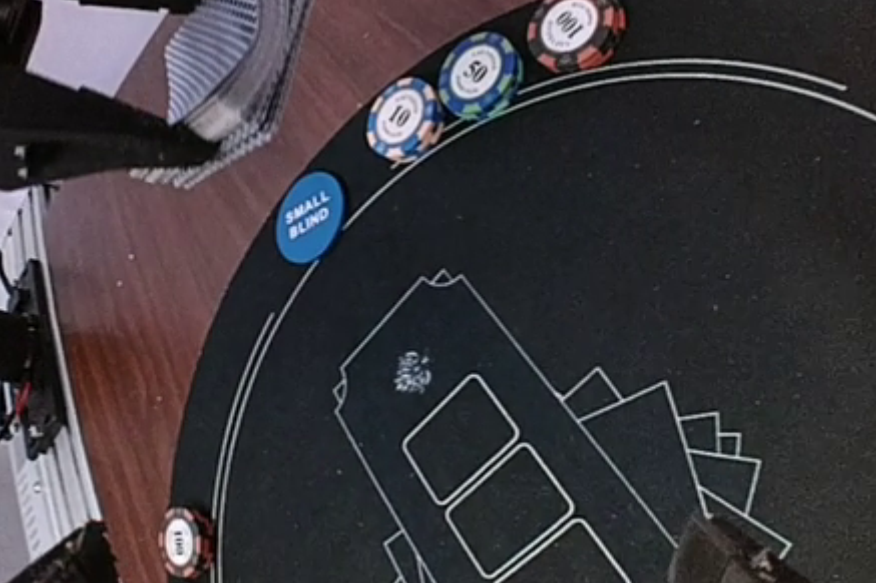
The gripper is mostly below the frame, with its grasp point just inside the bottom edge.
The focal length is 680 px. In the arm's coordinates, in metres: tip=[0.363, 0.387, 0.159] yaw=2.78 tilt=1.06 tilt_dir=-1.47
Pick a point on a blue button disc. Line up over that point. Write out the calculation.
Blue button disc: pixel (311, 213)
Going straight down, the gripper lands at: (677, 532)
Error right in the picture ≈ -0.158 m
Error up in the picture ≈ 0.164 m
Picture right, in the arm's axes = (cos(yaw), sin(yaw)) = (cos(2.78), sin(2.78)) = (-0.935, 0.354)
Picture up, in the arm's axes = (-sin(yaw), cos(yaw)) = (-0.354, -0.935)
Move = error right · picture right + error up · picture up = -0.158 · (-0.935, 0.354) + 0.164 · (-0.354, -0.935) = (0.090, -0.209) m
New position = tip + move = (0.363, 0.387) + (0.090, -0.209) = (0.453, 0.178) m
Distance to move = √(0.090² + (-0.209)²) = 0.228 m
Lined up already (within 0.02 m)? 0.228 ≥ 0.02, so no
